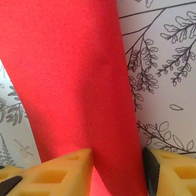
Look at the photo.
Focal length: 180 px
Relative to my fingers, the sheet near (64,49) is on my left.
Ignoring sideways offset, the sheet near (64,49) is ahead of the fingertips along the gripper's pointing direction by 2.1 centimeters.
